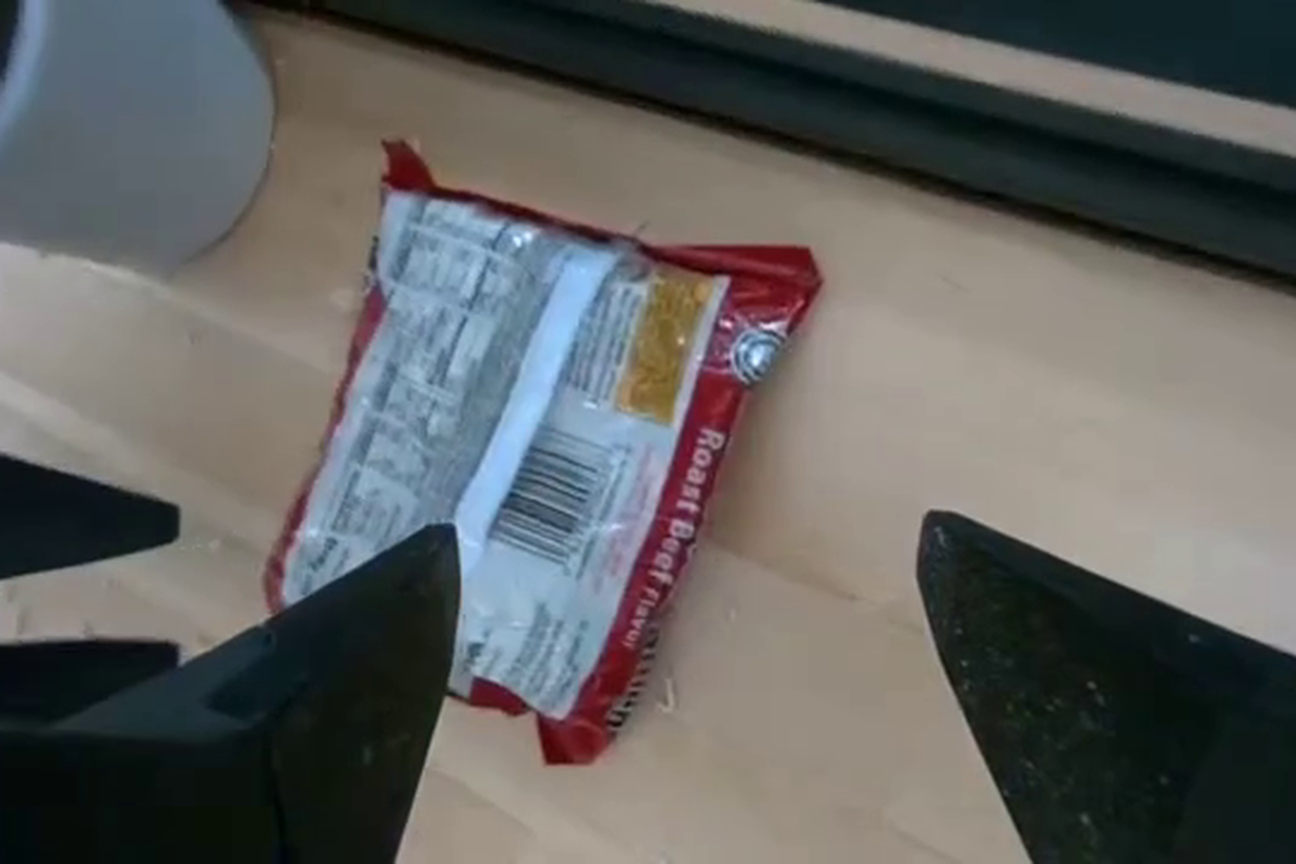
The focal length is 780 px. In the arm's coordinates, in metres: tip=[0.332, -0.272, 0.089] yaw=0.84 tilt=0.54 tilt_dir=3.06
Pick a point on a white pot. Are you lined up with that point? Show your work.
White pot: pixel (78, 121)
Spot straight below the gripper: (782, 523)
Error right in the image ≈ -0.165 m
Error up in the image ≈ 0.102 m
Image right, in the arm's axes = (cos(yaw), sin(yaw)) = (cos(0.84), sin(0.84)) = (0.667, 0.745)
Image up, in the arm's axes = (-sin(yaw), cos(yaw)) = (-0.745, 0.667)
Move = error right · image right + error up · image up = -0.165 · (0.667, 0.745) + 0.102 · (-0.745, 0.667) = (-0.186, -0.055) m
Goal = tip + move = (0.332, -0.272) + (-0.186, -0.055) = (0.146, -0.327) m
Length of the move = √((-0.186)² + (-0.055)²) = 0.194 m
Lined up (within 0.02 m)? 0.194 ≥ 0.02, so no
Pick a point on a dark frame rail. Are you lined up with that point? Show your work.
Dark frame rail: pixel (858, 121)
Spot straight below the gripper: (782, 523)
Error right in the image ≈ 0.022 m
Error up in the image ≈ 0.096 m
Image right, in the arm's axes = (cos(yaw), sin(yaw)) = (cos(0.84), sin(0.84)) = (0.667, 0.745)
Image up, in the arm's axes = (-sin(yaw), cos(yaw)) = (-0.745, 0.667)
Move = error right · image right + error up · image up = 0.022 · (0.667, 0.745) + 0.096 · (-0.745, 0.667) = (-0.057, 0.080) m
Goal = tip + move = (0.332, -0.272) + (-0.057, 0.080) = (0.275, -0.192) m
Length of the move = √((-0.057)² + 0.080²) = 0.098 m
Lined up (within 0.02 m)? 0.098 ≥ 0.02, so no
